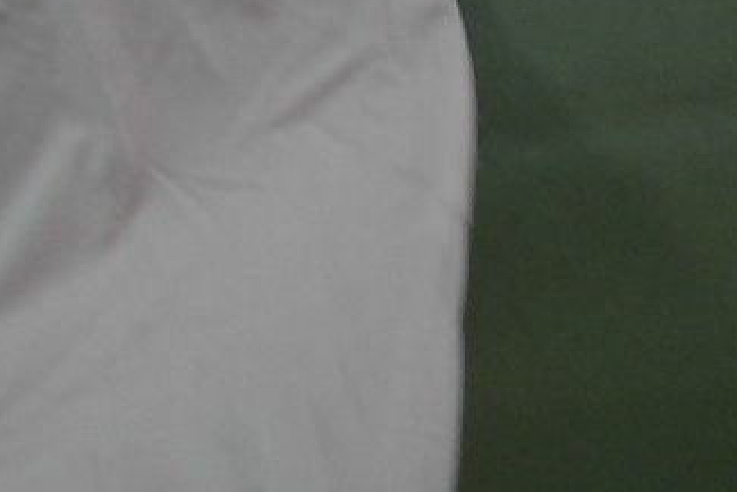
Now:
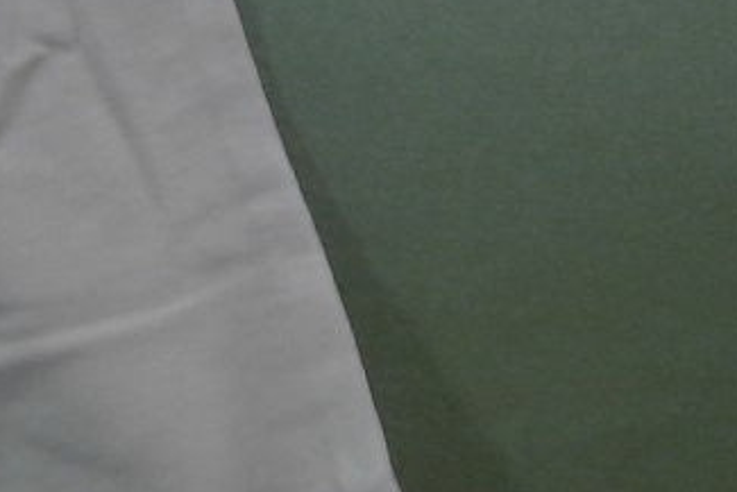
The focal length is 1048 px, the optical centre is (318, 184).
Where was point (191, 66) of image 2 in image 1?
out of view
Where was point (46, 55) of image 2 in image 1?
out of view
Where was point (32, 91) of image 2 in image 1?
out of view
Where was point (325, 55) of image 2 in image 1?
out of view
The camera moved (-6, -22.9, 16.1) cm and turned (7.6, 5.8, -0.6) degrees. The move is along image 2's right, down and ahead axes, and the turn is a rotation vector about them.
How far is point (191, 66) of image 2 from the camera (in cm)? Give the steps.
Same point in image 1: out of view, so can't triangulate
Depth by eye ~ 16.4 cm
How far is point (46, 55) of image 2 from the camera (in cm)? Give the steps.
Same point in image 1: out of view, so can't triangulate
Depth by eye ~ 16.4 cm
